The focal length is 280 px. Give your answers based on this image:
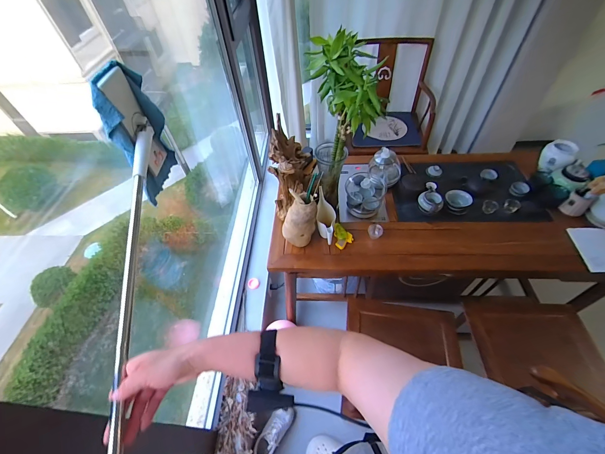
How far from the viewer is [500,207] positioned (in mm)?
1106

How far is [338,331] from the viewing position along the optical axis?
0.401 m

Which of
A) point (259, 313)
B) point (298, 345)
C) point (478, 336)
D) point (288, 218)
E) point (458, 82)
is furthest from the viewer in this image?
point (458, 82)

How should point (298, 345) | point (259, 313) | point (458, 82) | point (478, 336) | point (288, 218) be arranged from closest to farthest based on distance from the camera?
1. point (298, 345)
2. point (288, 218)
3. point (478, 336)
4. point (259, 313)
5. point (458, 82)

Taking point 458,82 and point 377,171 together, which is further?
point 458,82

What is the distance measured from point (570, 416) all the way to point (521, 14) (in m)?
2.074

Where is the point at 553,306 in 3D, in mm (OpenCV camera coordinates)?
(1004, 318, 1105)

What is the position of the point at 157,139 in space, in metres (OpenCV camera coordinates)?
(-0.385, -0.233, 0.735)

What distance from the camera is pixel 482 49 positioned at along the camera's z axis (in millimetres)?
1667

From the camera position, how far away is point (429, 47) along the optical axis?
162.6 cm

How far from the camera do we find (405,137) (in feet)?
5.885

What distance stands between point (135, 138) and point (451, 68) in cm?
190.4

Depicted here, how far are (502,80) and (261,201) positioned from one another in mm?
1676

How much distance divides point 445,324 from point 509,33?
1.657 meters

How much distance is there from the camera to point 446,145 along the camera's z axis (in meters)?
2.085

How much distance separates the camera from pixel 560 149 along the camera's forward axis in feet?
3.565

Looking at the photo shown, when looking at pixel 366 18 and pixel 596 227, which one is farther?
pixel 366 18

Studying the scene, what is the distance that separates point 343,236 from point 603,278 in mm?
968

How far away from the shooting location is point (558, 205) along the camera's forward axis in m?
1.033

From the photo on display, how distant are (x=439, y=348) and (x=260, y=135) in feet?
6.539

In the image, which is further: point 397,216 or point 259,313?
point 259,313

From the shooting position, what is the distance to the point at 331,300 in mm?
1585

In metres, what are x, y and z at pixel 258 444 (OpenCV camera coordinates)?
(-0.186, 0.911, 1.157)
